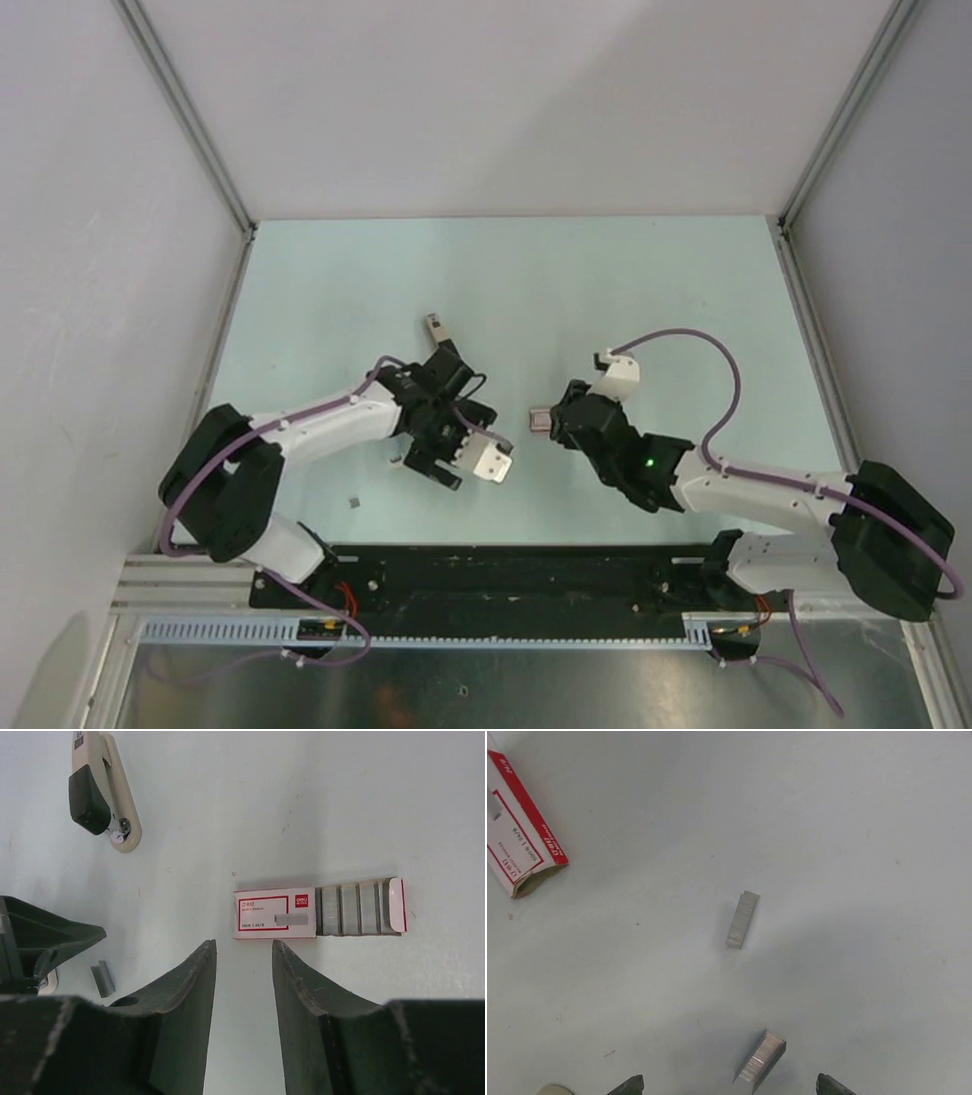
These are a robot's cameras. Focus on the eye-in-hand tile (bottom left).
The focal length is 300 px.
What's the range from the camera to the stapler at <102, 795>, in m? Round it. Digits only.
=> 0.28
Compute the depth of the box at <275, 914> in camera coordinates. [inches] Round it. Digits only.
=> 9
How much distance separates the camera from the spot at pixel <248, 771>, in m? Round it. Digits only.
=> 0.27
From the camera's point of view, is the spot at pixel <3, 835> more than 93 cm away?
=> Nope
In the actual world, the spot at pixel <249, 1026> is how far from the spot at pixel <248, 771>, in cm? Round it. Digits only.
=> 22
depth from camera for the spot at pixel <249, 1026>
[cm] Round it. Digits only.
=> 24
